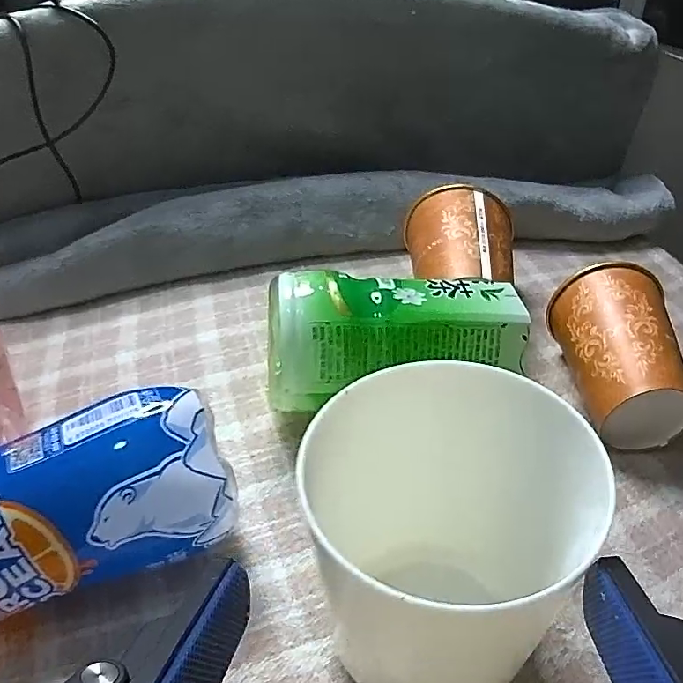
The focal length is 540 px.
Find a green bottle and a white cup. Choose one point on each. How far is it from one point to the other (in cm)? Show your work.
Green bottle: at (337, 326), depth ≈ 21.8 cm
White cup: at (454, 489), depth ≈ 16.8 cm
Gap across the image ≈ 7.4 cm
Depth gap = 21.8 - 16.8 = 5.0 cm
Straight-line distance = √(gap across the image² + depth gap²) = √(7.4² + 5.0²) = 8.9 cm
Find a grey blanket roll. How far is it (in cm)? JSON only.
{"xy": [72, 255], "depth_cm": 27.8}
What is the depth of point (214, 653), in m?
0.089
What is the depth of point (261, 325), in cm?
30.5
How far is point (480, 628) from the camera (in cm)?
10.4
